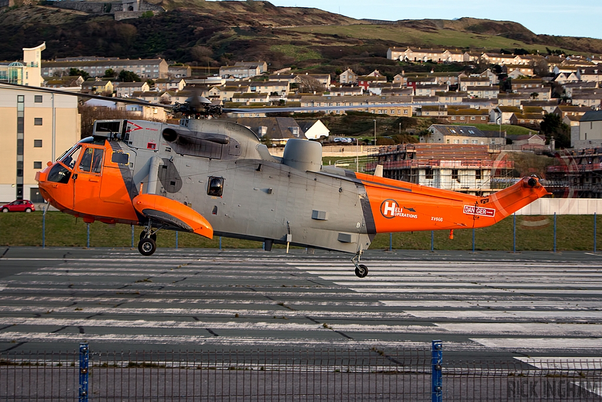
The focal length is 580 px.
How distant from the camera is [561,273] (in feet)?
81.8

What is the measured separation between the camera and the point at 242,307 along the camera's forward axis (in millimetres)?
16016

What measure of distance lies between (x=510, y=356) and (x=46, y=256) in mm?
22541

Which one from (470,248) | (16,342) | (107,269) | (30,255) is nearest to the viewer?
(16,342)

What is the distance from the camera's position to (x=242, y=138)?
17.5m

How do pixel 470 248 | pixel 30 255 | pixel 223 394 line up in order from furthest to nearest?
pixel 470 248 → pixel 30 255 → pixel 223 394

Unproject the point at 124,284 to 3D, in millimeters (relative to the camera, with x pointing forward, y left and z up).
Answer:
(19516, 5902, -2789)

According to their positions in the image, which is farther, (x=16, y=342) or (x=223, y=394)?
(x=16, y=342)

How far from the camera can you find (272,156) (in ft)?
58.7

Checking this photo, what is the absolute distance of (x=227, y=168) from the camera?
17.4 metres

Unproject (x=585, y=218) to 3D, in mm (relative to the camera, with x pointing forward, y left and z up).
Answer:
(40750, -19870, -1189)

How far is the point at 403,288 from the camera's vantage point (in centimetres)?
1969

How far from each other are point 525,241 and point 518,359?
2607 cm

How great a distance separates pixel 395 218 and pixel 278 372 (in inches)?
364

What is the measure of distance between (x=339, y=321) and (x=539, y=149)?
20.6 m

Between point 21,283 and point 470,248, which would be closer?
point 21,283

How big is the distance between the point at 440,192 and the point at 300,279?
5.96 metres

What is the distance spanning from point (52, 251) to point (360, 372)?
23.6 m

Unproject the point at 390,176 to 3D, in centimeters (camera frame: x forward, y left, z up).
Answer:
(6172, -947, 261)

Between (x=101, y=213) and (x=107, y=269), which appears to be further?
(x=107, y=269)

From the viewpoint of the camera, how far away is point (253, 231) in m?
17.5

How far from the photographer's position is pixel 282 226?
1759cm

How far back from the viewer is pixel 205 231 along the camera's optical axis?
668 inches
